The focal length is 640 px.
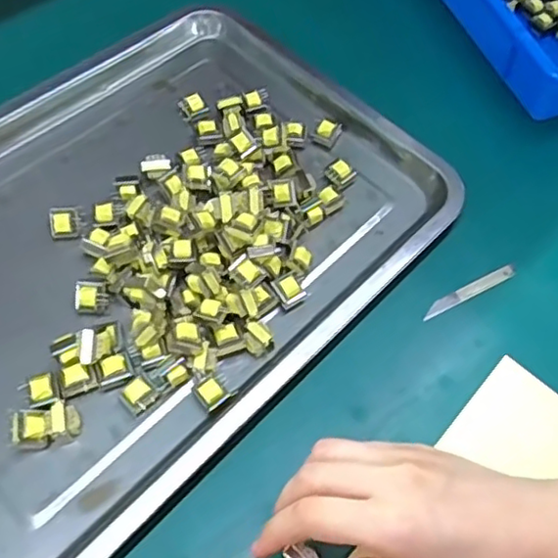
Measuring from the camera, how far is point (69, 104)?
49.9cm

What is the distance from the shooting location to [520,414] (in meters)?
0.409

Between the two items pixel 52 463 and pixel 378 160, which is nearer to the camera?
pixel 52 463

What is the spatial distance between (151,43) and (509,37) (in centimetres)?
28.8

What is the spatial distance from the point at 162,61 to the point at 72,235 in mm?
173

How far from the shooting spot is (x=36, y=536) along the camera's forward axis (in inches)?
14.00

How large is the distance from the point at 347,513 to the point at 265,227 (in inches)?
7.68

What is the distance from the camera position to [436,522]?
0.935 feet

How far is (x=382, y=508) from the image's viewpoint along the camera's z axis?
28.9cm

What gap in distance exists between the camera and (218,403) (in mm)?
377

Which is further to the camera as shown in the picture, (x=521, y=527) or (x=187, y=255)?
(x=187, y=255)

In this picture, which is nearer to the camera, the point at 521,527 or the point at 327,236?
the point at 521,527

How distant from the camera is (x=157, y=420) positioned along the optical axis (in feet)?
1.261

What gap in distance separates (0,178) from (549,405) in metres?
0.404

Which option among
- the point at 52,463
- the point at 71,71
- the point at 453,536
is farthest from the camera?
the point at 71,71

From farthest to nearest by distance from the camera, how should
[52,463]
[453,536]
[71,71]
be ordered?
1. [71,71]
2. [52,463]
3. [453,536]

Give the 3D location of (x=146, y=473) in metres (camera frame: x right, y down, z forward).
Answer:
(-0.072, 0.108, 0.371)

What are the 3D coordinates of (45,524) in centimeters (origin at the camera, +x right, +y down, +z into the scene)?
(-12.2, 12.9, 35.9)

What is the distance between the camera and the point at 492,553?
0.935 feet

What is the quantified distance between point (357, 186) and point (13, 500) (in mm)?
291

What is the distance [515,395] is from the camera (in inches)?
16.02

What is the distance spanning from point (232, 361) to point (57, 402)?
10.1 centimetres

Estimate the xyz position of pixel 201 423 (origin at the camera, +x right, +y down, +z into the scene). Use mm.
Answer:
(-44, 83, 380)
